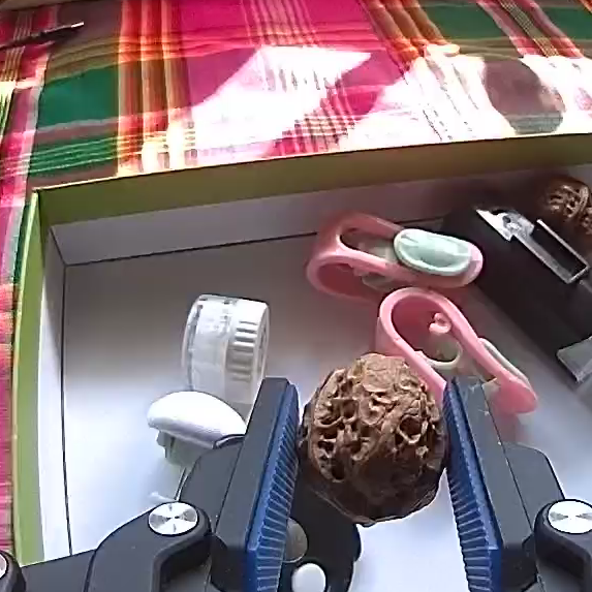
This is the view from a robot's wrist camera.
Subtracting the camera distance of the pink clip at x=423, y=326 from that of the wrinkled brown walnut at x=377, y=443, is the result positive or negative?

Negative

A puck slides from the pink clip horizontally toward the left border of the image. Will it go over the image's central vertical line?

Yes

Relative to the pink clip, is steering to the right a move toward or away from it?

Toward

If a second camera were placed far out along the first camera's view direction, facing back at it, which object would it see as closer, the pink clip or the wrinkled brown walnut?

The pink clip

